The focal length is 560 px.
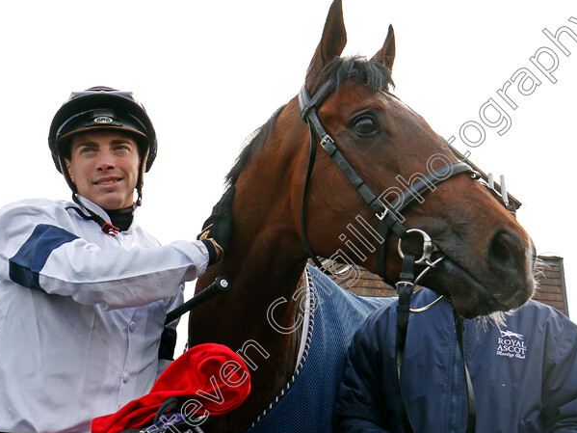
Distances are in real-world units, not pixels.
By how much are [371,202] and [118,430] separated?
1.16 metres

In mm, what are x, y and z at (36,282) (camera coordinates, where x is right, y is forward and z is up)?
(-783, 1744, -203)

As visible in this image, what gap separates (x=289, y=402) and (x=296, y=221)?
0.84 m

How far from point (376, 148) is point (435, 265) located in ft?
1.69

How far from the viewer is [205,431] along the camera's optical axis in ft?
8.16

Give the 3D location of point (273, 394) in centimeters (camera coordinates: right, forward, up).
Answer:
(-7, 252, -80)

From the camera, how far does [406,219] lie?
2.06 metres

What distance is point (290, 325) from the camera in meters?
2.54

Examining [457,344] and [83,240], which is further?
[457,344]

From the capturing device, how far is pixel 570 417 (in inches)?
87.9

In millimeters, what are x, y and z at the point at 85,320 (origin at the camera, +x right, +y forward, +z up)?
(-691, 1910, -353)

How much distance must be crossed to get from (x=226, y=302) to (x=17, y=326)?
2.83ft

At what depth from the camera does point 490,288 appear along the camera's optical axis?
1840 millimetres

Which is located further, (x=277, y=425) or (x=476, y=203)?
(x=277, y=425)

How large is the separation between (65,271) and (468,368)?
1.67 m

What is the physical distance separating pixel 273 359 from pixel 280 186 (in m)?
0.75

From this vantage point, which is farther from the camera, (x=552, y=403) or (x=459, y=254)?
(x=552, y=403)

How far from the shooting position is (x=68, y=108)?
238 cm

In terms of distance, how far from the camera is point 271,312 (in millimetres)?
2427

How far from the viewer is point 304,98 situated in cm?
244

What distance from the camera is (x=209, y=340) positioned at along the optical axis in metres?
2.47
